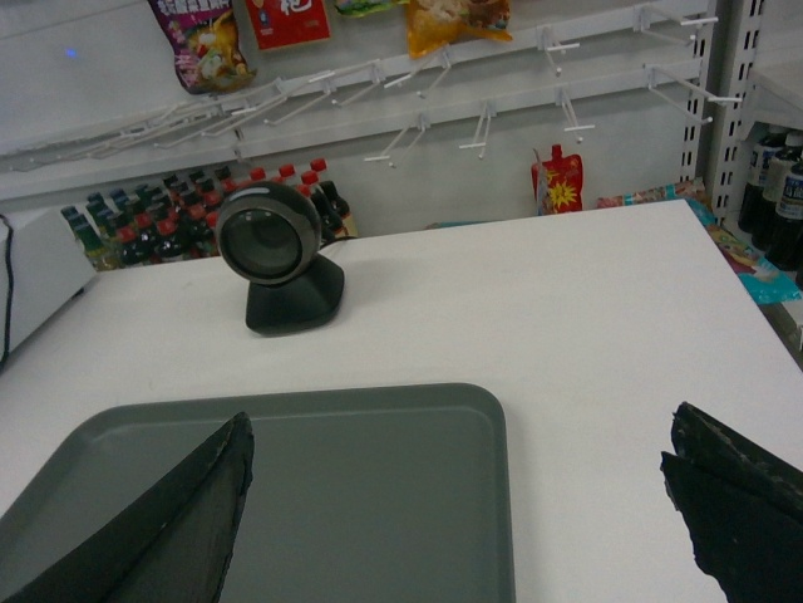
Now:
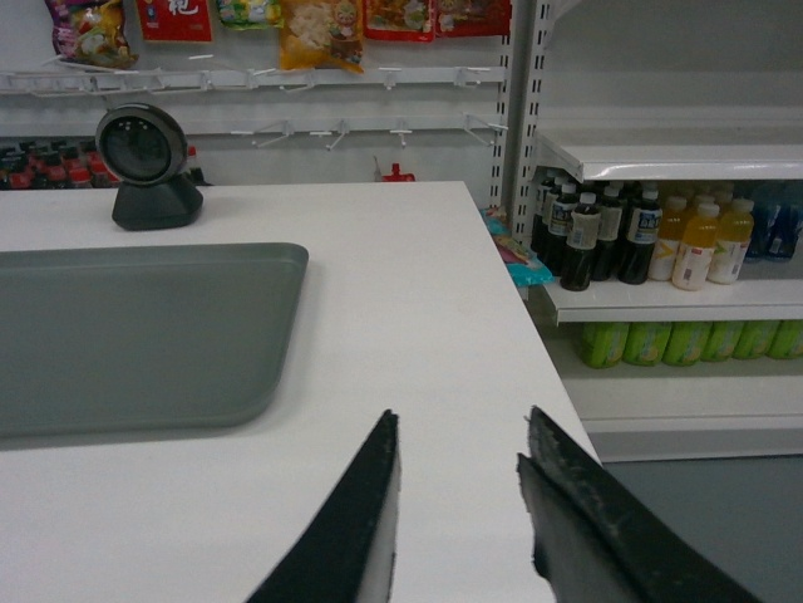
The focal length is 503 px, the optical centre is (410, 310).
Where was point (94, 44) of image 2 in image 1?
[213, 67]
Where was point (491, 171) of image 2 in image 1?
[683, 134]
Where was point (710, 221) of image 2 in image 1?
out of view
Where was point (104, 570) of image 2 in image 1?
out of view
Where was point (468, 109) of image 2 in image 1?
[652, 59]
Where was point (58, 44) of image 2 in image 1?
[180, 73]
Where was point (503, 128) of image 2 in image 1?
[703, 76]
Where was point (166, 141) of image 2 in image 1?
[293, 228]
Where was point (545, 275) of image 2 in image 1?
[788, 290]
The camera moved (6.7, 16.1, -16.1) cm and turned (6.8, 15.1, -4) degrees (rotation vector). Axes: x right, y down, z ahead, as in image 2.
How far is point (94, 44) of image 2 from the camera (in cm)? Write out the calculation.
Match in image 1: (213, 67)
Lens distortion: small
With the camera's turn undone = (213, 67) rotated by (-6.8, -15.1, 4) degrees = (73, 89)
Parallax in y = 89 - 44 = 45 px
Pixels from centre = 89 - 310 = -221 px
Depth = (focal length * move down - pixels from centre * move ahead) / parallax = (503 * 16.1 - (-221) * (-16.1)) / 45 = (8098.3 - 3558.1) / 45 = 4540.2 / 45 = 100.9 cm
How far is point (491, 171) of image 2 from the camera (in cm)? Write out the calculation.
Match in image 1: (683, 134)
Lens distortion: small
With the camera's turn undone = (683, 134) rotated by (-6.8, -15.1, 4) degrees = (532, 225)
Parallax in y = 225 - 171 = 54 px
Pixels from centre = 225 - 310 = -85 px
Depth = (focal length * move down - pixels from centre * move ahead) / parallax = (503 * 16.1 - (-85) * (-16.1)) / 54 = (8098.3 - 1368.5) / 54 = 6729.8 / 54 = 124.6 cm
